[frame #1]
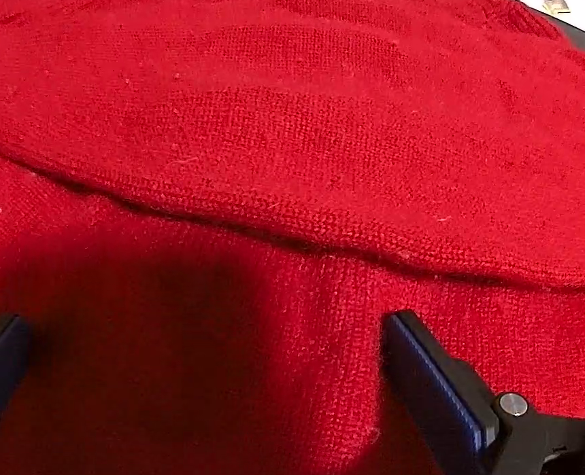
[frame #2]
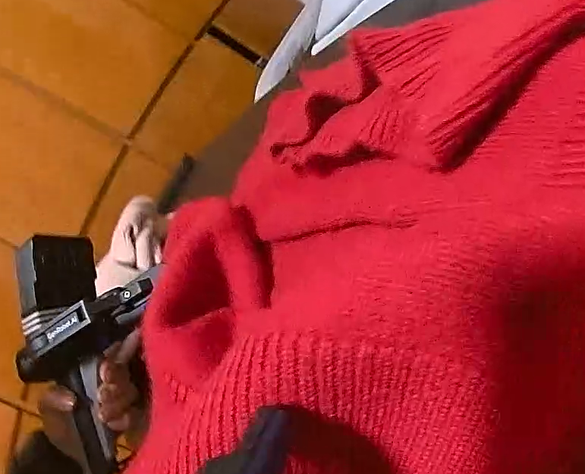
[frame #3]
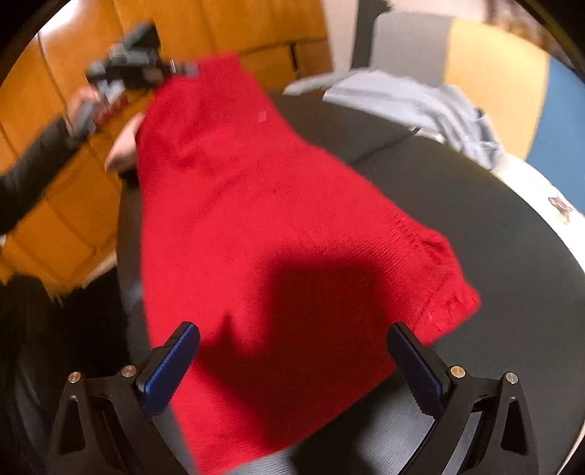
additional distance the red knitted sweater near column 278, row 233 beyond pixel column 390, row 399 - 6.9 cm.
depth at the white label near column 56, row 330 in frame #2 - 32.5 cm.
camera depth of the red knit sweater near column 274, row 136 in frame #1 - 13.4 cm.
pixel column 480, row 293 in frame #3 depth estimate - 15.1 cm.
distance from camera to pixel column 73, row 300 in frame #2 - 37.8 cm.
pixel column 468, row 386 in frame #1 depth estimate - 8.3 cm.
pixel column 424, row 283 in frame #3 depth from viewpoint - 14.4 cm.
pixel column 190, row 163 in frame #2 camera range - 101.5 cm.
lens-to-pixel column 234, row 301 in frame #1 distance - 11.8 cm.
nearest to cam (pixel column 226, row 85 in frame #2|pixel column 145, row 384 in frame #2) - Pixel column 145, row 384 in frame #2.
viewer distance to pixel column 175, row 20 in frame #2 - 132.5 cm.
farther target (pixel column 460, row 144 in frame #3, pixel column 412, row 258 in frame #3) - Pixel column 460, row 144 in frame #3.
